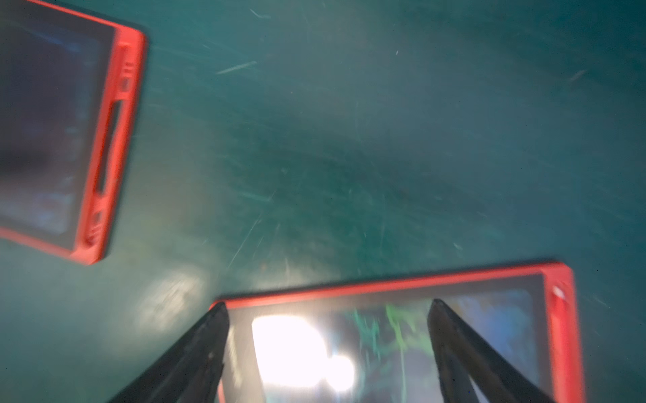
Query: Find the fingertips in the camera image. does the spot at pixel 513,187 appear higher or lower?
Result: Higher.
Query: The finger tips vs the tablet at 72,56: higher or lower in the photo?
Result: Lower.
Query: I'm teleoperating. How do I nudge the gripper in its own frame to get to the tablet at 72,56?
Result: 16.2 cm left, 9.4 cm up and 10.0 cm forward.
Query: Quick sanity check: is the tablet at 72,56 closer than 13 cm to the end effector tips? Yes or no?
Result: No.
